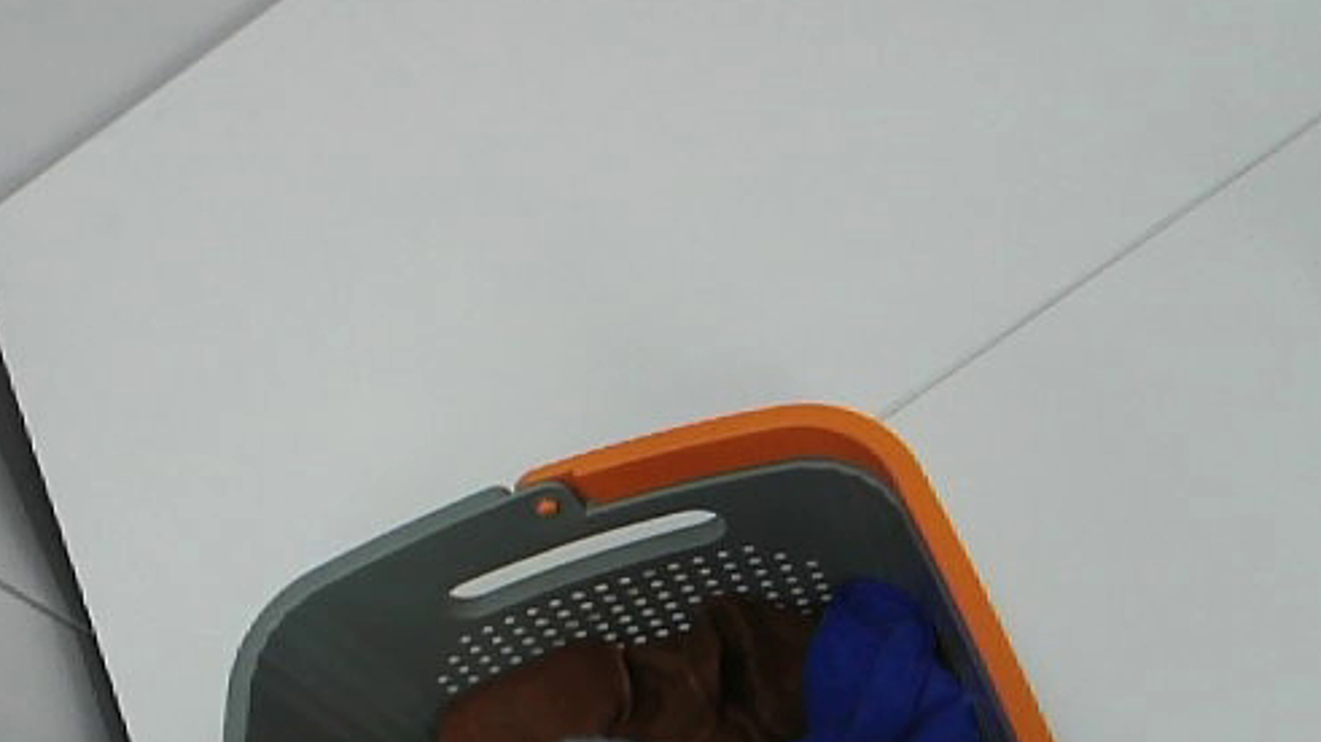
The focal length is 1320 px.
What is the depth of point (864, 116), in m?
0.753
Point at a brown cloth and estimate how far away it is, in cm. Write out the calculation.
Location: (708, 692)
Edge pixels: (457, 697), (799, 680)
Apparent size = √((799 - 457)² + (697 - 680)²) = 342 px
Real size ≈ 14.6 cm
Distance from the camera = focal length · real size / apparent size = 1320 · 14.6 / 342 = 56.4 cm
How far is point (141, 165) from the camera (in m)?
0.979
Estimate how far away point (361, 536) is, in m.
0.747
